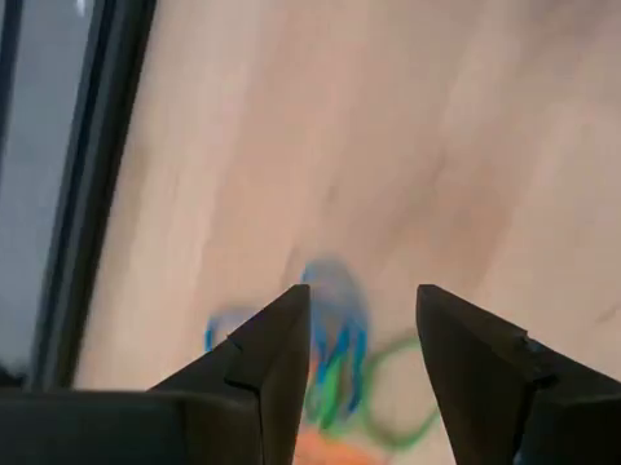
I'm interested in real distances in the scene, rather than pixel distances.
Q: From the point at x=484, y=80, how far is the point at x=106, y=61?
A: 18.2 cm
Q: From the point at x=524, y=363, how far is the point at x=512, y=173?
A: 13.9 cm
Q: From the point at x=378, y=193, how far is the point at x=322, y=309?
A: 6.6 cm
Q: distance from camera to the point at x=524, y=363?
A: 6.3 cm
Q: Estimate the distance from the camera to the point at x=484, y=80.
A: 17.9 cm
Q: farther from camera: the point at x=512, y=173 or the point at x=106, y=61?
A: the point at x=106, y=61
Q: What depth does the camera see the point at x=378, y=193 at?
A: 20.0 cm
